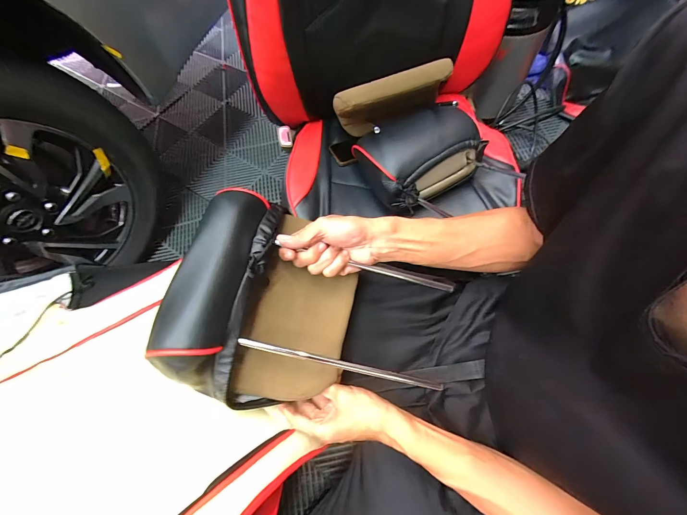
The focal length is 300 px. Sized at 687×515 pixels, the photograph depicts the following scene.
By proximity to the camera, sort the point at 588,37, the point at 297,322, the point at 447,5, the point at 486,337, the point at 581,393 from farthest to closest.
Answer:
the point at 588,37 → the point at 447,5 → the point at 486,337 → the point at 297,322 → the point at 581,393

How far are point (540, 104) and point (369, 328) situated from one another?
45.74 inches

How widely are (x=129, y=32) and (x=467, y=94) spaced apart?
1.208m

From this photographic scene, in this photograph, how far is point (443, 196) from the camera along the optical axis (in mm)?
641

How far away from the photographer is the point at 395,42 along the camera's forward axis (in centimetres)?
66.0

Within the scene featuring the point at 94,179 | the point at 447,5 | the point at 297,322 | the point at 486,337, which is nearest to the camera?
the point at 297,322

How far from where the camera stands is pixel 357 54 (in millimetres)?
661

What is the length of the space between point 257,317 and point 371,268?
0.164m

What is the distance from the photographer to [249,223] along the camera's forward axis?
1.212 feet

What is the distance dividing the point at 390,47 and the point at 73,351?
2.708 feet

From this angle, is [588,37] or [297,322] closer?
[297,322]

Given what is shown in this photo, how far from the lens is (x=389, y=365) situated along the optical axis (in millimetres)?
474

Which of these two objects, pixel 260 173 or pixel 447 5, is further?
pixel 260 173

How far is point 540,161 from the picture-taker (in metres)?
0.369

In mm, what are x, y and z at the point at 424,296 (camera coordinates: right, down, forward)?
(131, 62, 475)

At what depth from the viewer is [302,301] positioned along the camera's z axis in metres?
0.408

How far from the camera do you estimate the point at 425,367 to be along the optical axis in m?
0.467

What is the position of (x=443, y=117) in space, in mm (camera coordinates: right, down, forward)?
(198, -277, 586)

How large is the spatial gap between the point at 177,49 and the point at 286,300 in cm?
127.8

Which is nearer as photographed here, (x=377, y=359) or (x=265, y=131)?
(x=377, y=359)

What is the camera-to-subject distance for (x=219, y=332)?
0.332 metres

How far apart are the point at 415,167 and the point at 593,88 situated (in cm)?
98.9

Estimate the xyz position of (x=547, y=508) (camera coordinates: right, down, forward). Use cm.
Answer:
(19.7, 24.2, 28.4)
